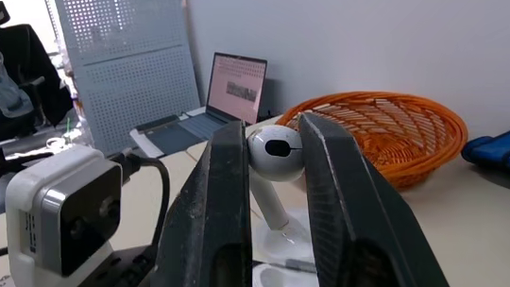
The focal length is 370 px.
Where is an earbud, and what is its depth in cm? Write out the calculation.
Pixel: (275, 145)
Edge pixels: (275, 126), (275, 180)
Size in pixels = 180 - 126 = 54 px
Physical size ~ 1.4 cm
Depth = focal length * physical size / size in pixels = 370 * 1.4 / 54 = 9.6 cm
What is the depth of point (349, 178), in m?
0.07
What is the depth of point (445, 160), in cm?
44.8
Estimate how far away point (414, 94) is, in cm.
66.7
